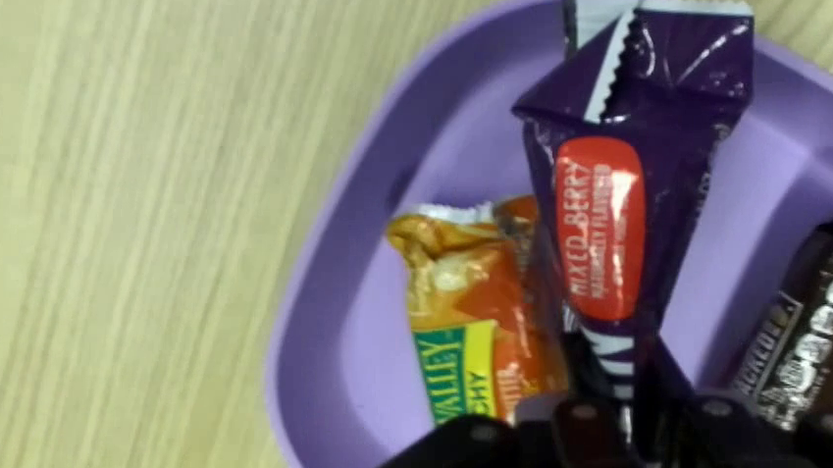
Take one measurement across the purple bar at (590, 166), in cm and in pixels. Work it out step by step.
True size ≈ 3.8 cm
Opposite edges: (523, 139), (701, 210)
Size in pixels = √((701 − 523)² + (210 − 139)²) = 192 px
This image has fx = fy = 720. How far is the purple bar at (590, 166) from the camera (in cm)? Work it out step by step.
Distance from the camera = focal length × true size ÷ size in pixels = 720 × 3.8 ÷ 192 = 14.2 cm
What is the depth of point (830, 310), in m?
0.19
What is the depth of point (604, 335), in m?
0.15
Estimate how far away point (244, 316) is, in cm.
24.1
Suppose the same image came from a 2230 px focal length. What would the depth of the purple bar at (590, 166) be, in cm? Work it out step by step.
Distance from the camera = focal length × true size ÷ size in pixels = 2230 × 3.8 ÷ 192 = 44.1 cm
